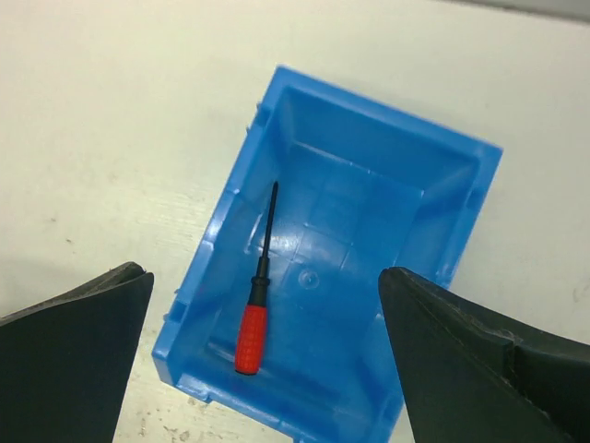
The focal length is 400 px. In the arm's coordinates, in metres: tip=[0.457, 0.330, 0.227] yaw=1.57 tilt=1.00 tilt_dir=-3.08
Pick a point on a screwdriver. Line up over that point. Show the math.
Screwdriver: at (250, 345)
Where the gripper would land: (288, 269)
Gap right in the picture ≈ -0.031 m
Gap up in the picture ≈ -0.062 m
Picture right, in the arm's axes = (cos(yaw), sin(yaw)) = (cos(1.57), sin(1.57)) = (0.001, 1.000)
Picture up, in the arm's axes = (-sin(yaw), cos(yaw)) = (-1.000, 0.001)
Move = gap right × picture right + gap up × picture up = -0.031 × (0.001, 1.000) + (-0.062) × (-1.000, 0.001) = (0.062, -0.031) m
Target = tip + move = (0.457, 0.330) + (0.062, -0.031) = (0.519, 0.299) m
Length of the move = √(0.062² + (-0.031)²) = 0.069 m
Already lined up (within 0.02 m)? 0.069 ≥ 0.02, so no
